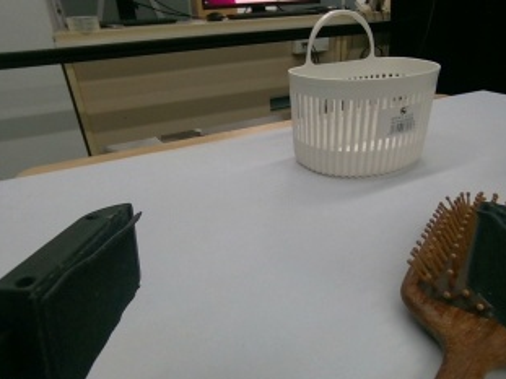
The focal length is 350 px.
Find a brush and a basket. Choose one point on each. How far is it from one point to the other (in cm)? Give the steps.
Brush: pixel (482, 348), depth: about 16.6 cm
Basket: pixel (360, 100), depth: about 32.7 cm
Offset in the image plane: about 16.2 cm
Depth offset = 32.7 - 16.6 = 16.1 cm
Distance = sqrt(offset in the image plane^2 + depth offset^2) = sqrt(16.2^2 + 16.1^2) = 22.8 cm
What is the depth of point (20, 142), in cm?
126.4
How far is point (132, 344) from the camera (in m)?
0.20
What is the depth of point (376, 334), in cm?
19.6
